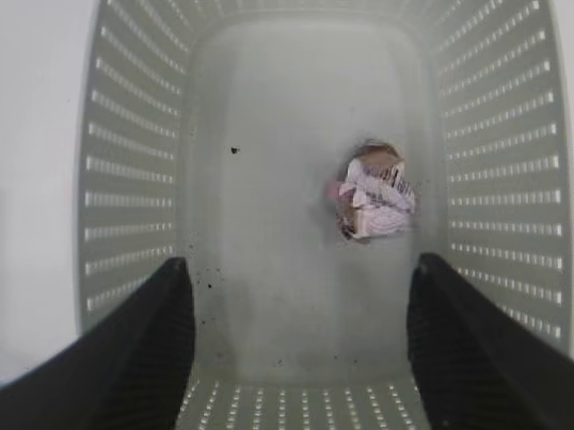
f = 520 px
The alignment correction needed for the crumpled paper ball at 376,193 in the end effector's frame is 1.5 in to the right and 1.5 in down.
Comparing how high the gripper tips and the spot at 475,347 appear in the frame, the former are higher.
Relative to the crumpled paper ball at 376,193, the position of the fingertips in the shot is lower.
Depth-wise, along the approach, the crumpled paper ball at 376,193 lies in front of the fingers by 4.3 in.
